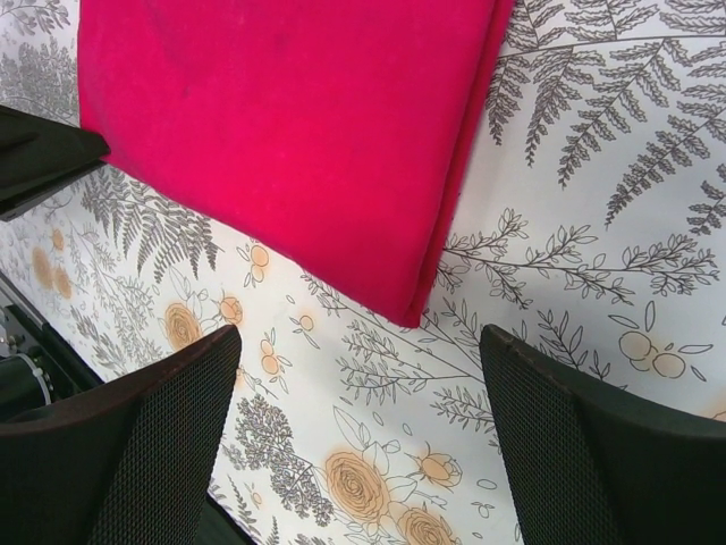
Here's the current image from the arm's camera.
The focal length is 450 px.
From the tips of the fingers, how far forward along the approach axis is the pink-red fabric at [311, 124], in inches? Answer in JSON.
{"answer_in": 3.0}
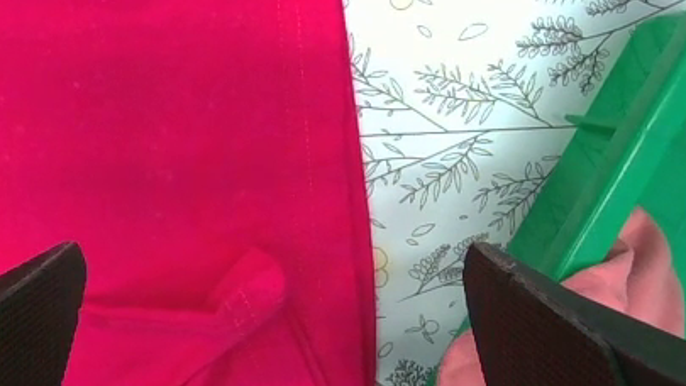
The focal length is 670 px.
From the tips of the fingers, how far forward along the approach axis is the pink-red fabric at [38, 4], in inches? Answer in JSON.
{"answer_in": 4.4}
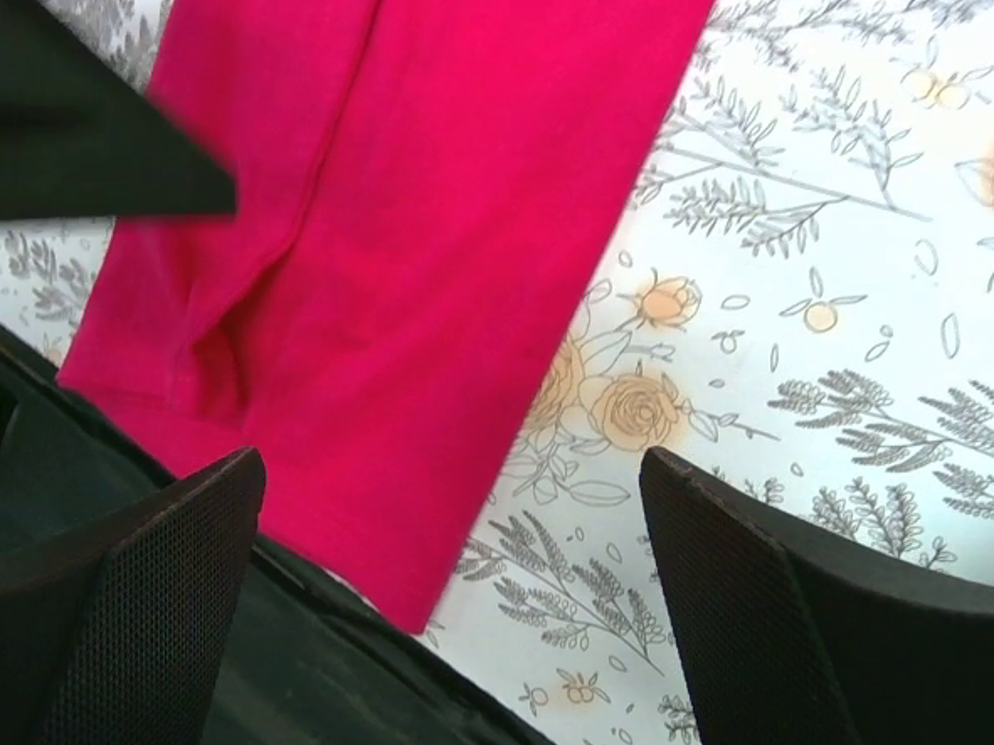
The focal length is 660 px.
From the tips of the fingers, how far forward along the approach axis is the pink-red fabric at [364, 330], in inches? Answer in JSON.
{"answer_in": 4.1}
